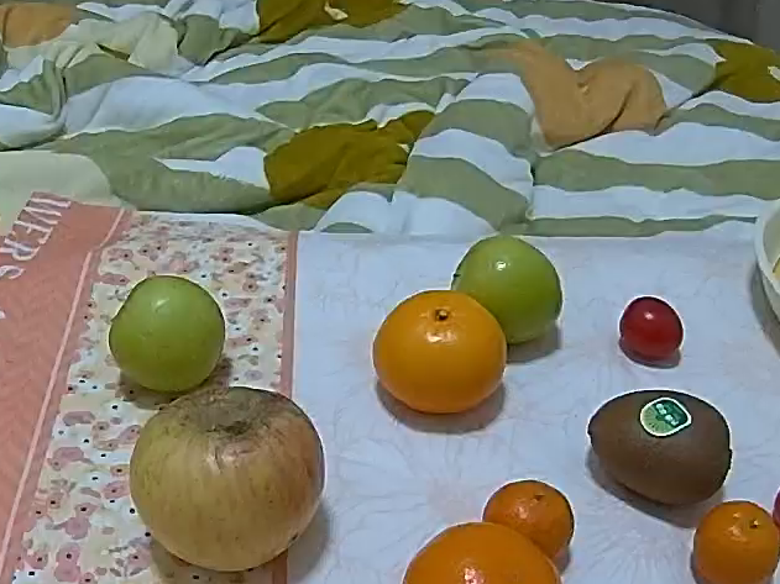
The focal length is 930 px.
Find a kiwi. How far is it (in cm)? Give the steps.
Position in the image: (661, 441)
Endpoints: (660, 390), (660, 503)
Size in the image = 503 − 390 = 113 px
Real size ≈ 4.7 cm
Depth = focal length × real size ÷ size in the image = 930 × 4.7 ÷ 113 = 38.7 cm
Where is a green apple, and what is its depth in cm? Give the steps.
Position in the image: (167, 335)
Endpoints: (142, 387), (194, 283)
Size in the image = √((194 − 142)² + (387 − 283)²) = 116 px
Real size ≈ 5.2 cm
Depth = focal length × real size ÷ size in the image = 930 × 5.2 ÷ 116 = 41.7 cm
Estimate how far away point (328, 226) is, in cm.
78.6
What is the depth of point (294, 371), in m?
0.445
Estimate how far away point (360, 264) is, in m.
0.505
